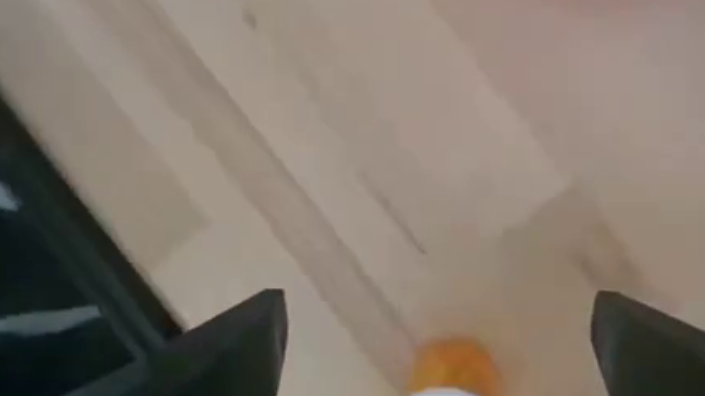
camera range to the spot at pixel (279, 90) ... 0.245 meters
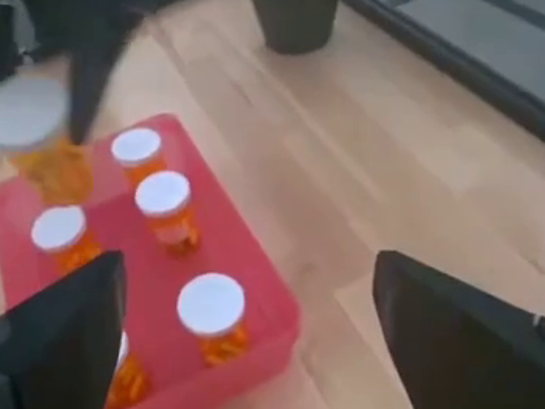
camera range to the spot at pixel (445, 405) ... 0.084 meters
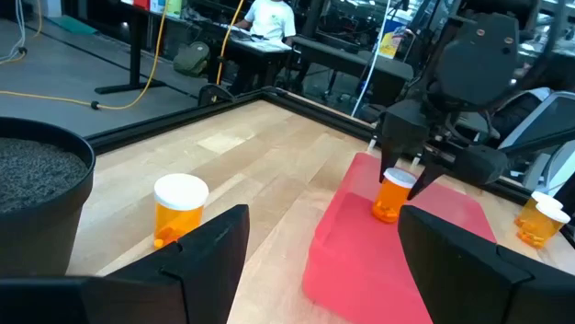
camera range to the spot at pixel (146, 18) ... 2.647 meters
